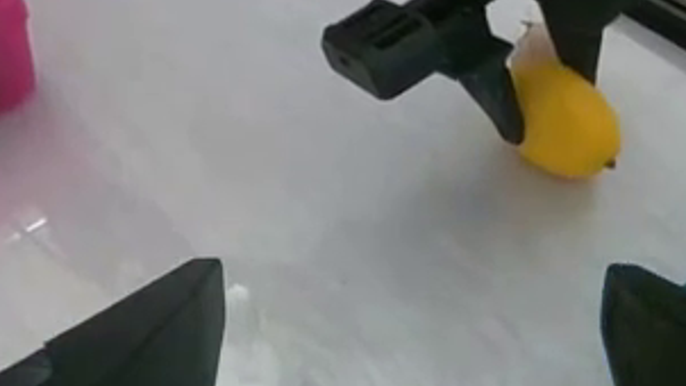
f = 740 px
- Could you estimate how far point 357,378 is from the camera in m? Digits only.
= 0.311
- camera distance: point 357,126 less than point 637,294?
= No
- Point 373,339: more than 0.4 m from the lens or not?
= No
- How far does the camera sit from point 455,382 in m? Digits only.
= 0.310
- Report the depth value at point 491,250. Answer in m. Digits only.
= 0.354
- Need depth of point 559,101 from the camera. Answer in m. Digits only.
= 0.352
